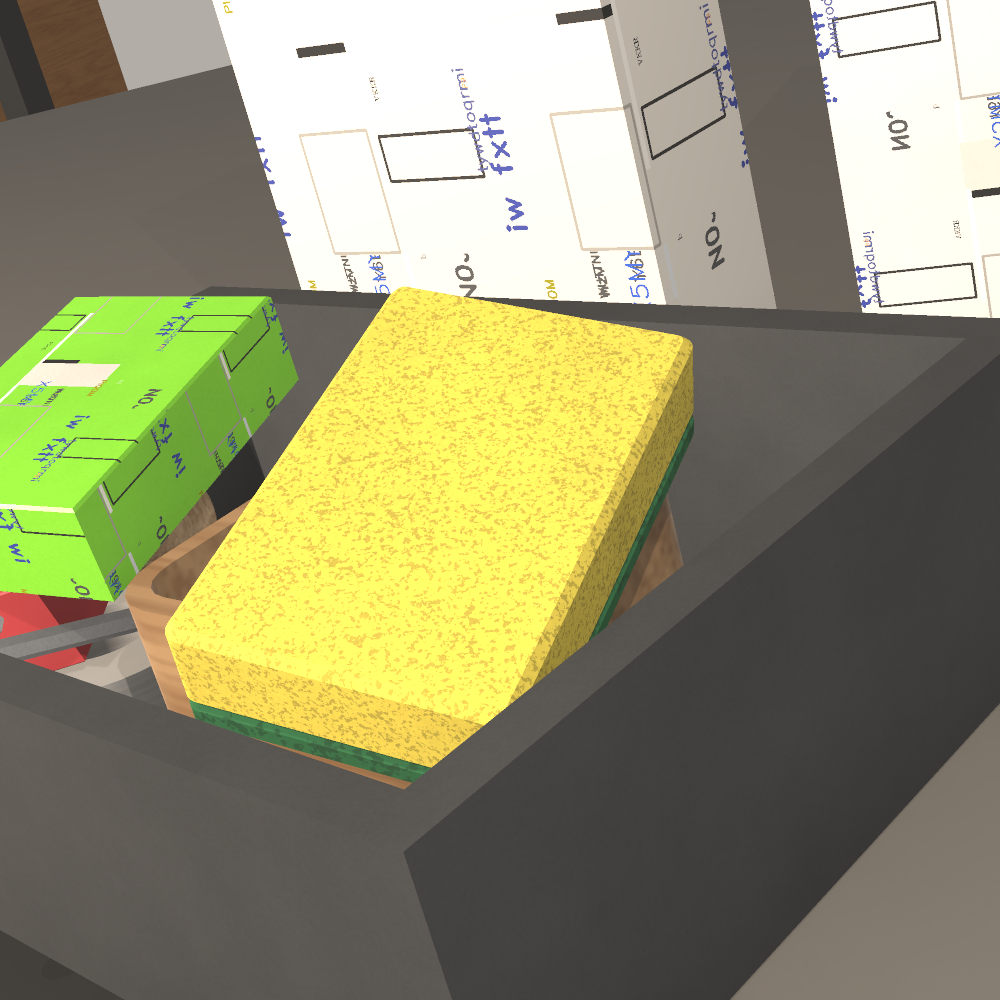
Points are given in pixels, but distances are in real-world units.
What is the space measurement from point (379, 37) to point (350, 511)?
25.4cm

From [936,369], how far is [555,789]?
14.2 centimetres

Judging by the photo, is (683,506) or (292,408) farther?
(292,408)

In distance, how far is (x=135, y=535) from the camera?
1.373 feet

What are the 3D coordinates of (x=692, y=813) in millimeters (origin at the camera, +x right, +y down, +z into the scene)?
(34, 55, 295)

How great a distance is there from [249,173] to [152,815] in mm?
892

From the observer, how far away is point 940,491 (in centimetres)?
34.4

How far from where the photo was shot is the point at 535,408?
35.5cm

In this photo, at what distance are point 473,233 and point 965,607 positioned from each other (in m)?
0.25

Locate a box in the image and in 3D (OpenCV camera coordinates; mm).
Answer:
(125, 430), at (-93, -17, 423)

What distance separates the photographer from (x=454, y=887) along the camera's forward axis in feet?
0.83

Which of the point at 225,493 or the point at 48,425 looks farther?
the point at 225,493

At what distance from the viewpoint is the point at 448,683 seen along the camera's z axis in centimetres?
30.5

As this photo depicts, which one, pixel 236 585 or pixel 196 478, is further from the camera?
pixel 196 478

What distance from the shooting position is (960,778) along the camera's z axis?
1.161ft

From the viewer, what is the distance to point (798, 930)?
324 mm

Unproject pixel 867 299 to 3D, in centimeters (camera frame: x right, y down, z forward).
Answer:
(10.9, -5.9, 50.1)

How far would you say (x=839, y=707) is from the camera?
1.068ft
